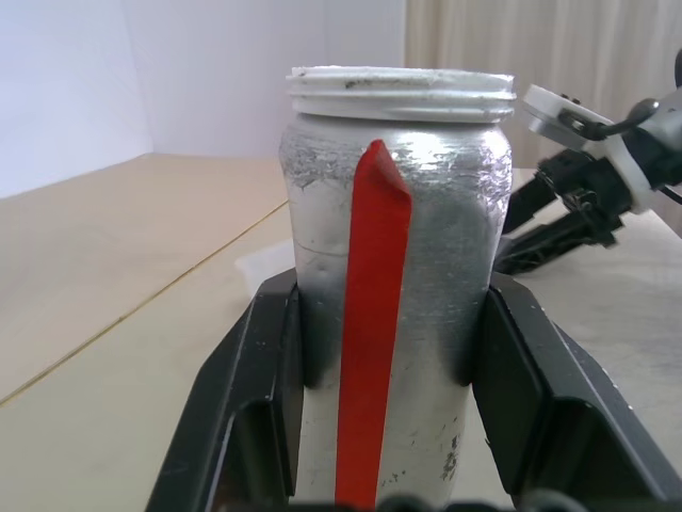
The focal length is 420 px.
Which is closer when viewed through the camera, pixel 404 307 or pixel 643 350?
pixel 404 307

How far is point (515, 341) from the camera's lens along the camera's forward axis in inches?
2.66

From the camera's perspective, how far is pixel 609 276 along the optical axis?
0.277 meters

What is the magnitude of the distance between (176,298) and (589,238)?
0.288m

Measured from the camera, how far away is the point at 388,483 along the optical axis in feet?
0.290

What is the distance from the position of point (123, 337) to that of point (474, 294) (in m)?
0.246

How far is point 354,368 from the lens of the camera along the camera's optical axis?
76mm

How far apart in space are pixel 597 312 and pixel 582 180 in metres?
0.083

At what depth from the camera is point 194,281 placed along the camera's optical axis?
1.055 feet

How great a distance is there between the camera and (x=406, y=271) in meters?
0.069

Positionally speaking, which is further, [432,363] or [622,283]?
[622,283]

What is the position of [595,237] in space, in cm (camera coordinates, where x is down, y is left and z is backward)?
(-1.4, -16.9, -27.3)

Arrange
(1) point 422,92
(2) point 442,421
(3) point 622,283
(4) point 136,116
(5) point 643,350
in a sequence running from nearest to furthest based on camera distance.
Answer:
(1) point 422,92
(2) point 442,421
(5) point 643,350
(3) point 622,283
(4) point 136,116

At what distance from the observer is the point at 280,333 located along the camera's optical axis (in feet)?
0.229

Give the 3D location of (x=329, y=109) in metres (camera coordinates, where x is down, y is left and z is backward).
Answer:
(-0.024, 0.002, -0.068)

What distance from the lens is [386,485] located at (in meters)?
0.089

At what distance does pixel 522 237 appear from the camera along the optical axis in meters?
0.285

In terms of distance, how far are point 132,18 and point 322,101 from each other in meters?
0.874

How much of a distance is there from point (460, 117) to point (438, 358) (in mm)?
43

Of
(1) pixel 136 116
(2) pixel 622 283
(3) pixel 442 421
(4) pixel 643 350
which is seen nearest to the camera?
(3) pixel 442 421

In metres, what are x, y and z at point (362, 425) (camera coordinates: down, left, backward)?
(0.033, -0.005, -0.082)
